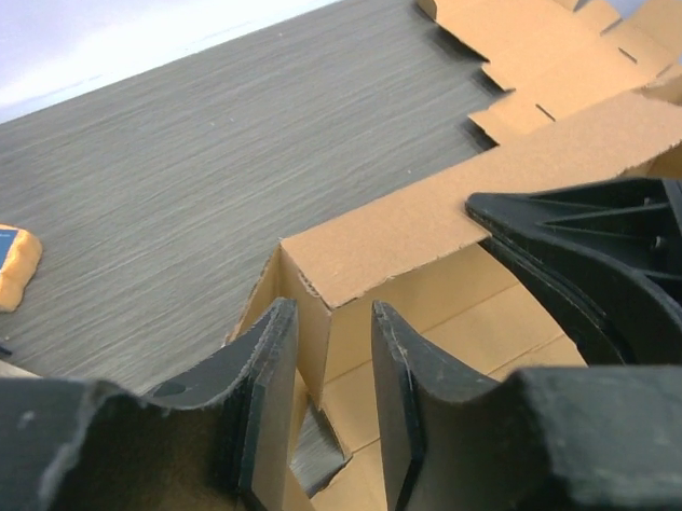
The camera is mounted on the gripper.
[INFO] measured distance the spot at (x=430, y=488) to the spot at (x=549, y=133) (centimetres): 23.7
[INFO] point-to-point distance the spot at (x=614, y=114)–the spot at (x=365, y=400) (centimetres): 26.8
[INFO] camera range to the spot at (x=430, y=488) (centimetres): 6.8
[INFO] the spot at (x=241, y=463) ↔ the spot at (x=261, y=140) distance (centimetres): 41.8
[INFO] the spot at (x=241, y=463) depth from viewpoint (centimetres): 6.7
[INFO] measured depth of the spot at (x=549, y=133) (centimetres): 24.8
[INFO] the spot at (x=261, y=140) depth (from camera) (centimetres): 45.0
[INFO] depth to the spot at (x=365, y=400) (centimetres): 34.7
